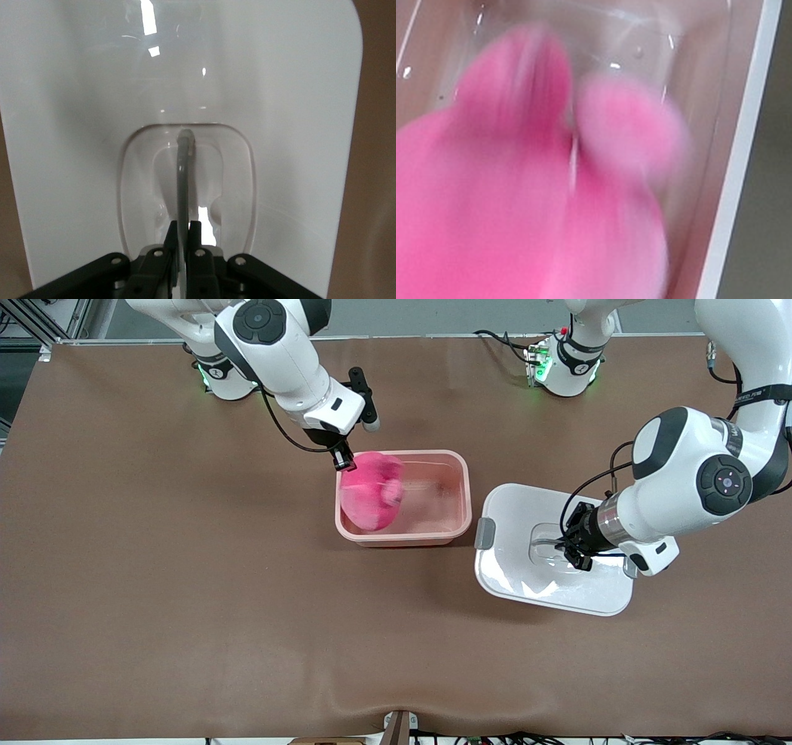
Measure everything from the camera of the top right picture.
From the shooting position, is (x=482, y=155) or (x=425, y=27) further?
(x=425, y=27)

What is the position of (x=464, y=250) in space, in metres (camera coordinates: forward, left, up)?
(0.278, 0.064, -0.050)

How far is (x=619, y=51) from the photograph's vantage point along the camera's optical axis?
19.42 inches

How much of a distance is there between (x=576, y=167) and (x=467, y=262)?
0.236 feet

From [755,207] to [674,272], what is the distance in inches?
5.47

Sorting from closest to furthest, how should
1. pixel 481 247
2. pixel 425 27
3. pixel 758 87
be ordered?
pixel 481 247 < pixel 758 87 < pixel 425 27

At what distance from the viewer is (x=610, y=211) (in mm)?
287

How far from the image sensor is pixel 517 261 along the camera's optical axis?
27.8 cm

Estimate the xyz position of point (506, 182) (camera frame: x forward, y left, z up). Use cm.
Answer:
(28.4, 4.4, -1.7)

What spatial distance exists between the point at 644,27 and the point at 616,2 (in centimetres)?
3.2

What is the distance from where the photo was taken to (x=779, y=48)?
20.14 inches

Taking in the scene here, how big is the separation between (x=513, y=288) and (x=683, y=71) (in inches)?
10.70

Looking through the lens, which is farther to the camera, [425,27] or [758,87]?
[425,27]

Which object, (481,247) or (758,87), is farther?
(758,87)

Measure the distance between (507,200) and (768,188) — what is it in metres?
0.286

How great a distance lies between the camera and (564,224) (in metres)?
0.284

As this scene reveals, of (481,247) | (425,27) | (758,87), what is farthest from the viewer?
(425,27)

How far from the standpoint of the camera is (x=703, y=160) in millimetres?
396

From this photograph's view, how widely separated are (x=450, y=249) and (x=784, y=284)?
12.54 inches

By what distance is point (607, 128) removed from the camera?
0.962ft

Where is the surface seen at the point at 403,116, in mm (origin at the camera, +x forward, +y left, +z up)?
(400, 134, 23)

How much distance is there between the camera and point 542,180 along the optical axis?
28.6 cm

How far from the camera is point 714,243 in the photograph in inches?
13.45
